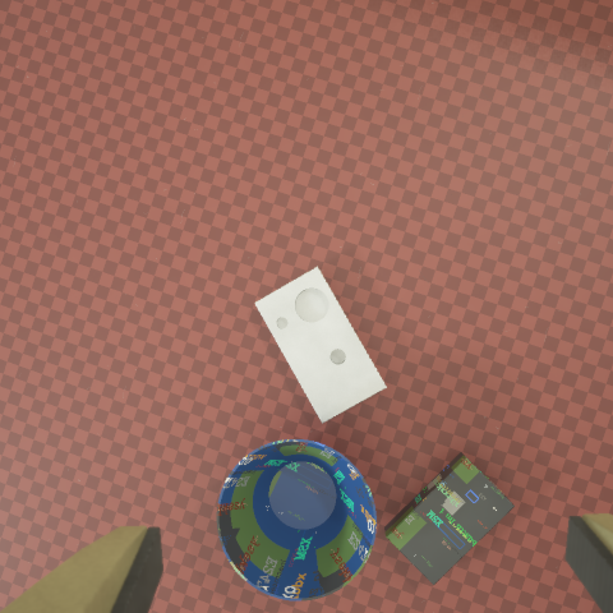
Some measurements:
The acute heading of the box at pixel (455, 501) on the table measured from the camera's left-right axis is 45°.
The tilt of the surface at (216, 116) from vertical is 90°.
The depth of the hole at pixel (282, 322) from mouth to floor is 0.004 m.
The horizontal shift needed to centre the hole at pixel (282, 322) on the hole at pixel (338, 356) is 0.052 m.
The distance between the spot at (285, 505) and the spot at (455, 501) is 0.135 m.
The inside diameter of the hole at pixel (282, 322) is 0.009 m.
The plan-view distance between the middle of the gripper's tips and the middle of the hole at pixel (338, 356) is 0.016 m.
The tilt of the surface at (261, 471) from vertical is 29°.
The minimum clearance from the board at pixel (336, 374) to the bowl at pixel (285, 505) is 0.024 m.
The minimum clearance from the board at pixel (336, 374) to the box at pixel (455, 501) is 0.080 m.
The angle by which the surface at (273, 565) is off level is 62°.
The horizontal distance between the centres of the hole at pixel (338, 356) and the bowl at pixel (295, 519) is 0.117 m.
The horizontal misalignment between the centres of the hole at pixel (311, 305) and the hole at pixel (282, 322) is 0.028 m.
